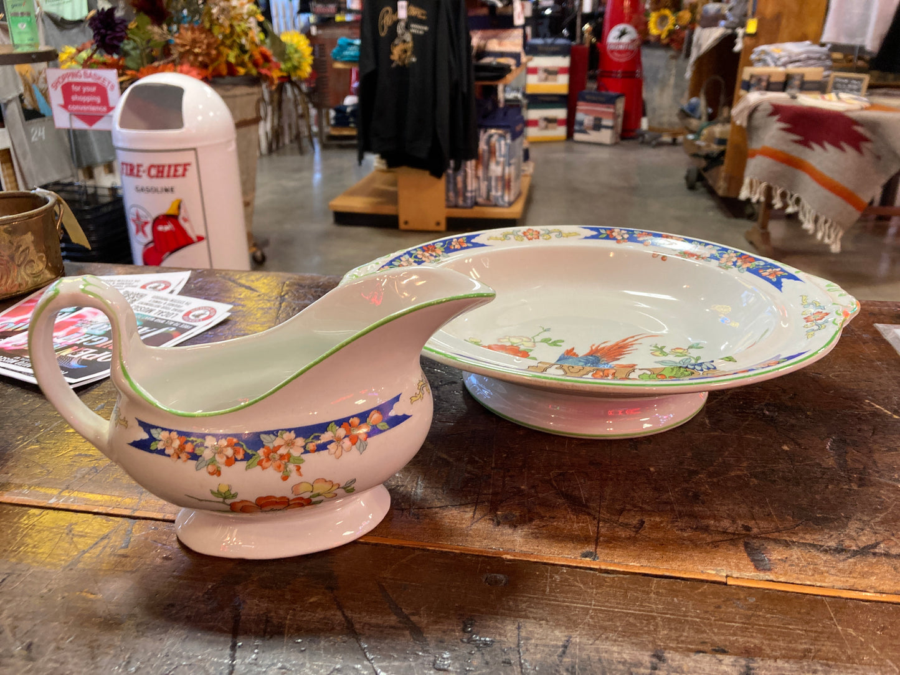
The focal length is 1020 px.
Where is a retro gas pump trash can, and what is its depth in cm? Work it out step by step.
Pixel: (179, 174)
Edge pixels: (157, 75), (200, 266)
Apparent size = sqrt((200 - 157)**2 + (266 - 75)**2) = 196 px
Actual size ~ 55.0 cm
Distance = focal length * actual size / apparent size = 1020 * 55.0 / 196 = 286.2 cm
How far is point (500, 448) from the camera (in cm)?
120.0
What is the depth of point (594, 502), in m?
1.10
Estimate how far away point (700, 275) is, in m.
1.48
